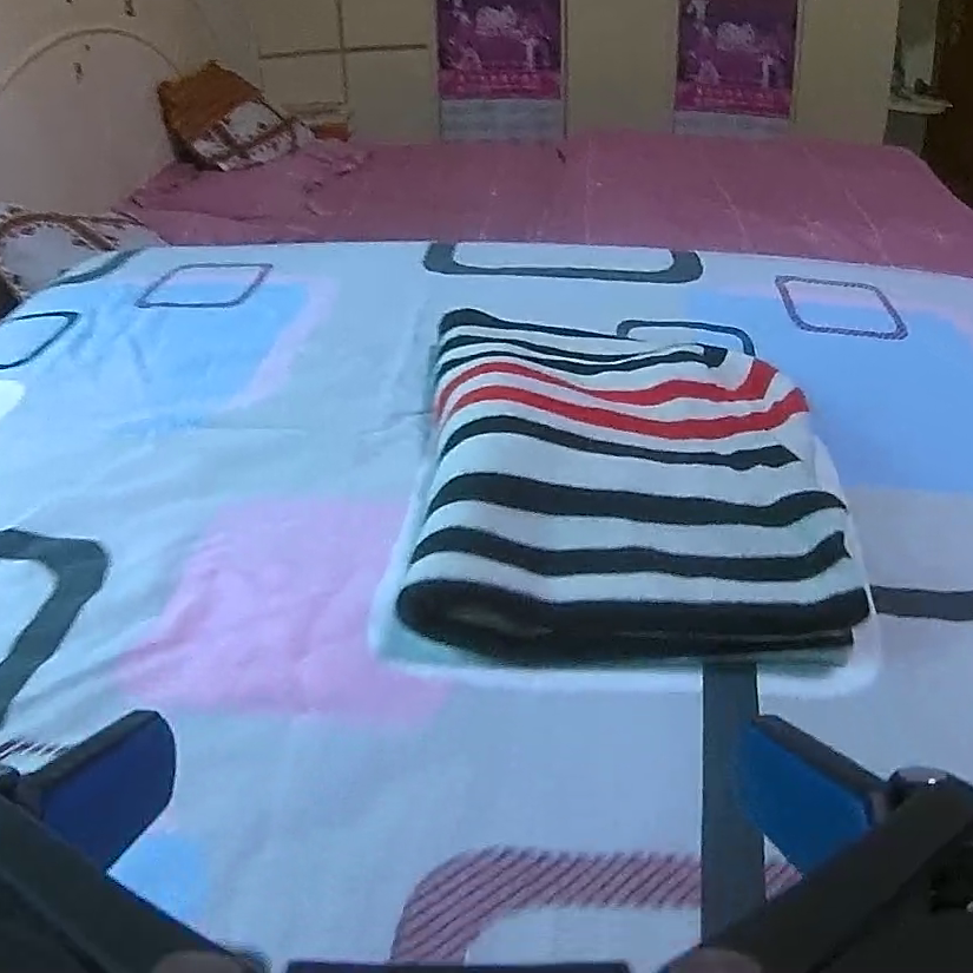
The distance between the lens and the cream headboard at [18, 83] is 122.5 centimeters.
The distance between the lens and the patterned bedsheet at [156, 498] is 47.9 centimeters.
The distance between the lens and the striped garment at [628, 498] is 40.6 centimeters.
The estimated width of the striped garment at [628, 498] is 19.8 centimeters.
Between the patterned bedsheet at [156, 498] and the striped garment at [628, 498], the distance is 26.2 centimeters.
